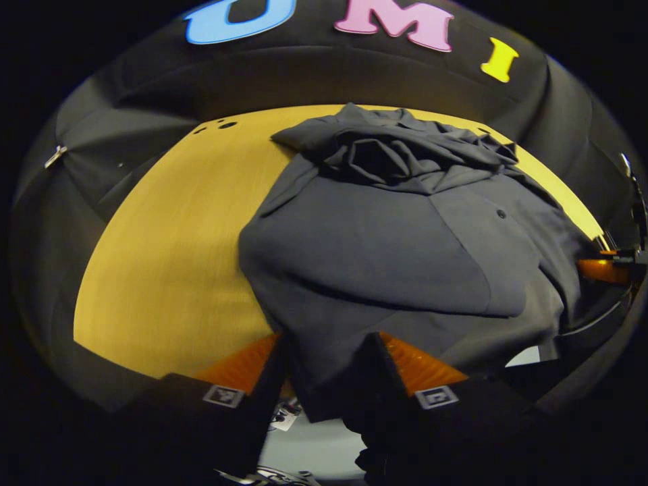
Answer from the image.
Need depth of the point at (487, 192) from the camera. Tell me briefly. The range from the camera to the point at (487, 192) is 23.6 centimetres.
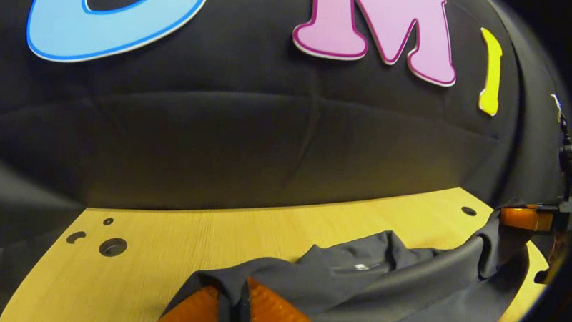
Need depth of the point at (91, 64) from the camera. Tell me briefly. The range from the camera to the point at (91, 64) is 20.4 centimetres.
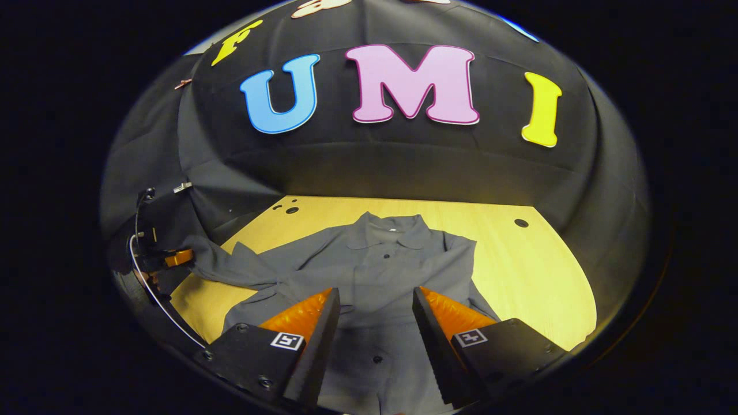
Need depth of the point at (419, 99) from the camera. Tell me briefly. The range from the camera to the point at (419, 99) is 41.2 centimetres.
